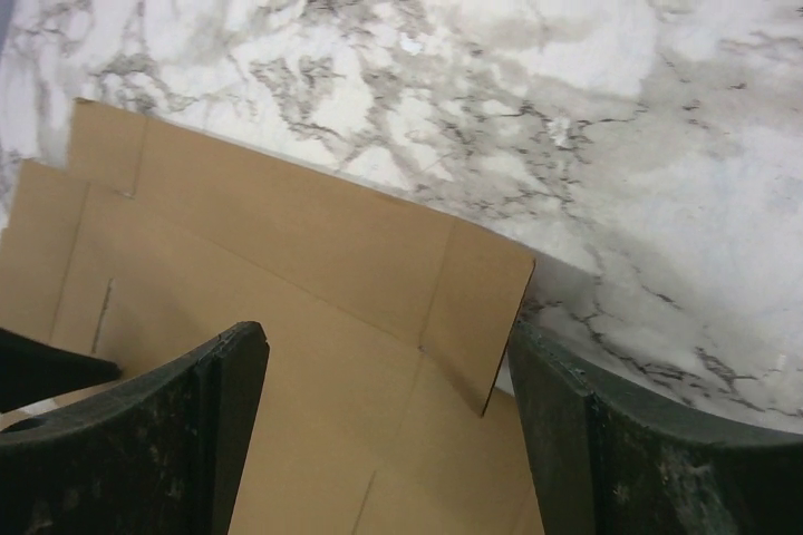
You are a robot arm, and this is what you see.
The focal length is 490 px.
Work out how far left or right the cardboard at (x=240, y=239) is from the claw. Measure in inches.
left 3.5 in
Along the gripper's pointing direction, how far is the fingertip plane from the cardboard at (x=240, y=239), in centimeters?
around 11.2 cm
